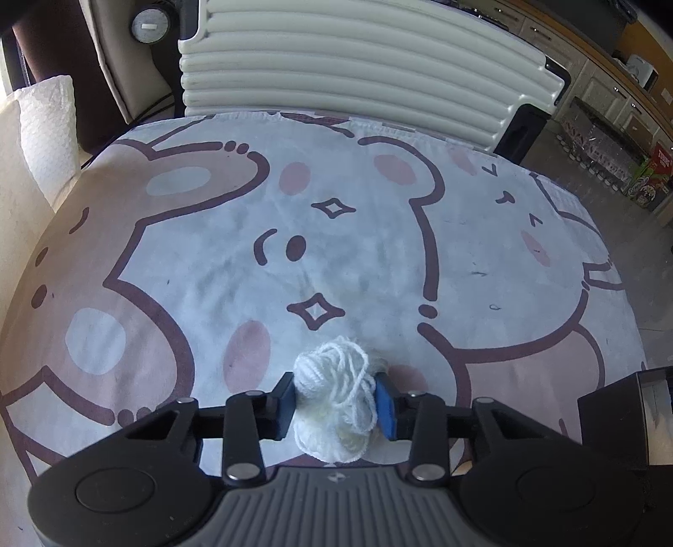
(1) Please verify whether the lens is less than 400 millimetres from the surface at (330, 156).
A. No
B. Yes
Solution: B
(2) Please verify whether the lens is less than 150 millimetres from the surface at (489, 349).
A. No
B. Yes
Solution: A
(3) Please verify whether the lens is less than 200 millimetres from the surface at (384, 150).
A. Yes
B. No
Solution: B
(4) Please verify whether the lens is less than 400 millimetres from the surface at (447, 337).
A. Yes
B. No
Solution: A
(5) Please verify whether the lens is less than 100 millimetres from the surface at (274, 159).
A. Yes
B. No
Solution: B
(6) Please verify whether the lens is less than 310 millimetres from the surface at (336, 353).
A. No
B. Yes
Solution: B
